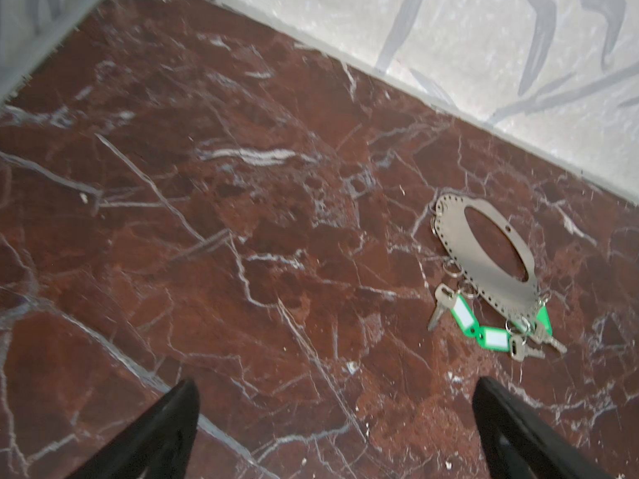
find the forward offset of the key near [522, 350] from the fingertips along the gripper's pointing direction
Report lengths in meters. Digits only. -> 0.172
Figure out whether the key near [522, 350] lies left or right of the hand. -> right
Relative to the gripper, how far over to the left or right is the green tag near [494, 338] (meters)? Digits only. Positive means left. -> -0.184
Along the line the hand is pointing, how far ahead of the fingertips does the green tag near [494, 338] lie (meters)? Digits only. -> 0.174
